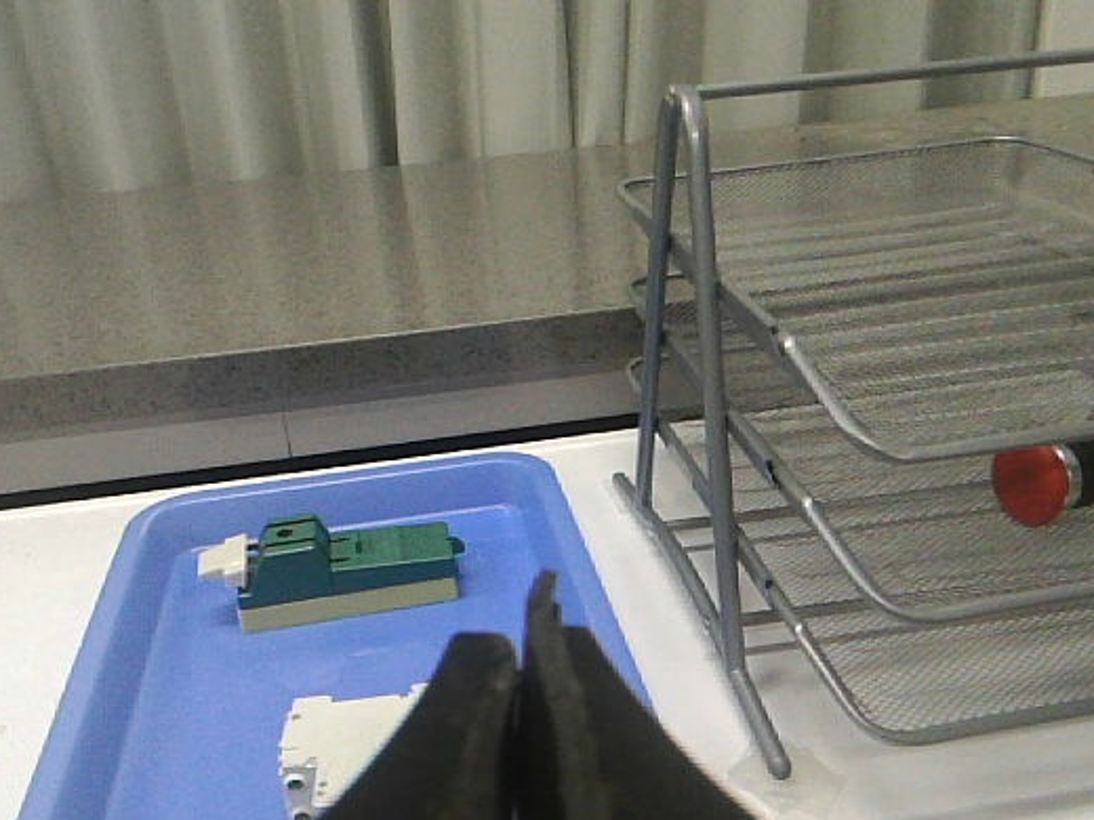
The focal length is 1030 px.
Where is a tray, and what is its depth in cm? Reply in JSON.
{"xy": [154, 800], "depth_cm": 45.6}
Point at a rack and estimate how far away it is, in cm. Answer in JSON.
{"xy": [882, 320], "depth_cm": 50.0}
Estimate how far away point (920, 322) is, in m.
0.497
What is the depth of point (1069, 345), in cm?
46.4
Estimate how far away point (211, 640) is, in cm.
56.0
